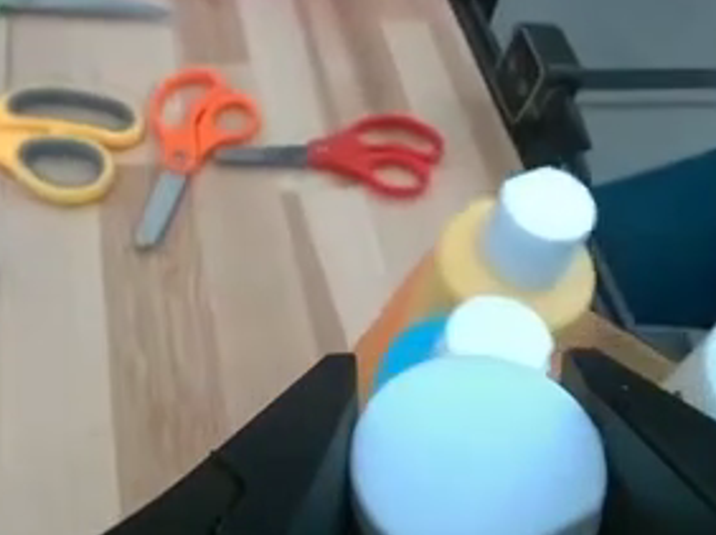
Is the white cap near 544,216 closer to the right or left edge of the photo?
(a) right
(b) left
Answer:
a
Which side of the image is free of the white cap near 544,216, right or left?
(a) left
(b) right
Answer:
a
